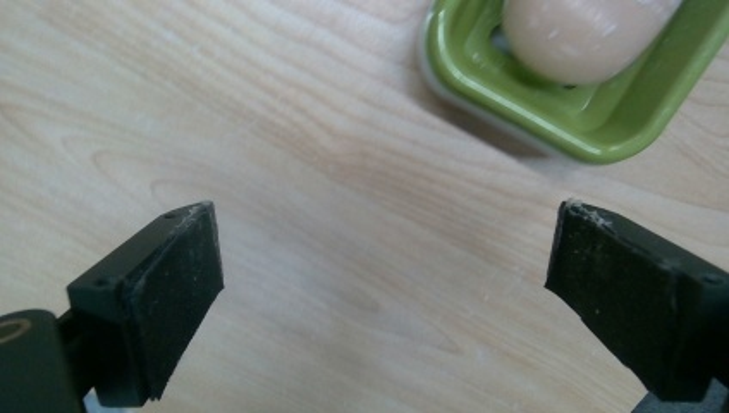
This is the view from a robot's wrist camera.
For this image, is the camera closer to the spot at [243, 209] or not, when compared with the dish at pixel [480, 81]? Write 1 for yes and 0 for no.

0

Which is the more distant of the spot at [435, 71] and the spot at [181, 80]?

the spot at [181, 80]

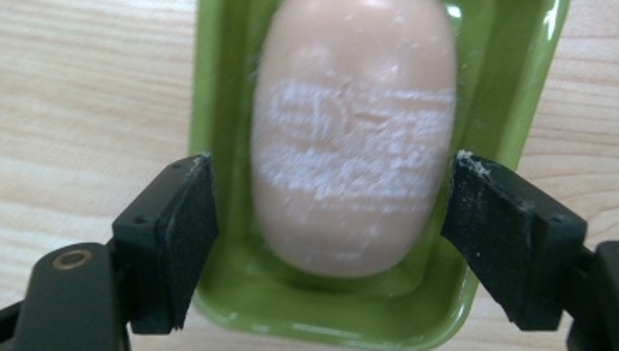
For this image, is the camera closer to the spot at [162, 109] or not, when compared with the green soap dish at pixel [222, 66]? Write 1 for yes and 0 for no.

0

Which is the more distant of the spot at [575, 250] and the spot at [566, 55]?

the spot at [566, 55]

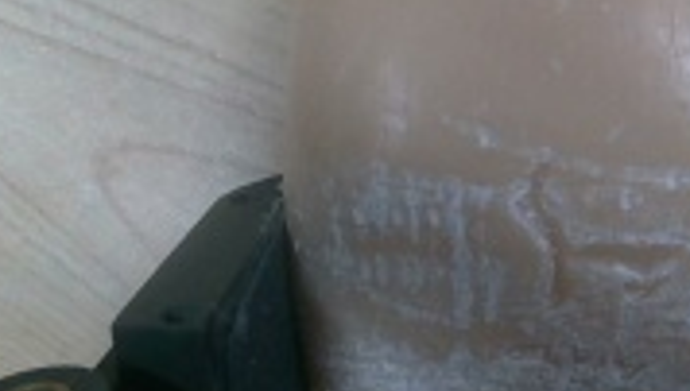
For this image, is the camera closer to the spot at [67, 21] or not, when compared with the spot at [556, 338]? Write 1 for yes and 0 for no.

0

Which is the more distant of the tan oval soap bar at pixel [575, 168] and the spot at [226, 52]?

the spot at [226, 52]

